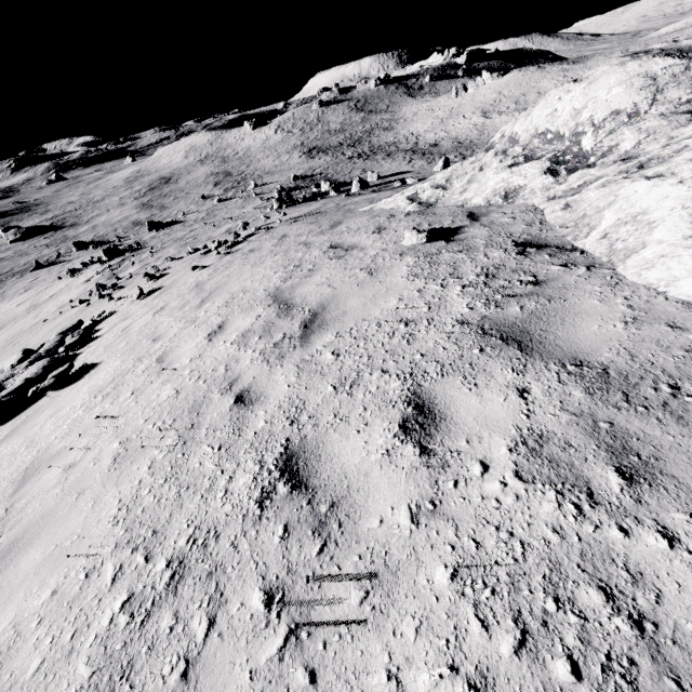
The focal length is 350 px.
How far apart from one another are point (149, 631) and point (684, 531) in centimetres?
289

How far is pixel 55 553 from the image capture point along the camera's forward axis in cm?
287

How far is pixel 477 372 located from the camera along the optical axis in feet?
9.34

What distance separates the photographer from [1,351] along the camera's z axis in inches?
667

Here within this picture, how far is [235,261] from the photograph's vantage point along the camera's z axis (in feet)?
33.2

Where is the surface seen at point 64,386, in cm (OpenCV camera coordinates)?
(-573, 83, 704)

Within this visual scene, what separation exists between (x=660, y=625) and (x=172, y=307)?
926cm

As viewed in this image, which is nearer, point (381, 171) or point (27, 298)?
point (27, 298)

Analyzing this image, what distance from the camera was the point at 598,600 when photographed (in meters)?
1.48

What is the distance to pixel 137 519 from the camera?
9.36 feet

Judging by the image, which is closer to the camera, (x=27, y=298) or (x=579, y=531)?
(x=579, y=531)

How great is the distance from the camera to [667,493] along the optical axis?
1.71 meters

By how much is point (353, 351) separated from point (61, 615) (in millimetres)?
3035

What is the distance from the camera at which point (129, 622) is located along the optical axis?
2156 millimetres

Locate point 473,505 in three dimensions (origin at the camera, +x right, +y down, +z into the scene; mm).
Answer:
(732, 918, 1992)

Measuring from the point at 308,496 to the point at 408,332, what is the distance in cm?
197

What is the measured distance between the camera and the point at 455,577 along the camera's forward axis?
5.69 feet

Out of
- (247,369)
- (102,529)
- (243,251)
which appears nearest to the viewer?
(102,529)

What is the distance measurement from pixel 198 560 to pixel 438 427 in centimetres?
189

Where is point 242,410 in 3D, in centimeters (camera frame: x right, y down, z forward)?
(-107, 67, 360)

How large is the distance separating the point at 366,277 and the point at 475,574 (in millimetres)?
4298

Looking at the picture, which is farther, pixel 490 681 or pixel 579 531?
pixel 579 531

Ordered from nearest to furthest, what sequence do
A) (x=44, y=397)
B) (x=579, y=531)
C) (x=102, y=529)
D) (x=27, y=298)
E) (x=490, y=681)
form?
1. (x=490, y=681)
2. (x=579, y=531)
3. (x=102, y=529)
4. (x=44, y=397)
5. (x=27, y=298)
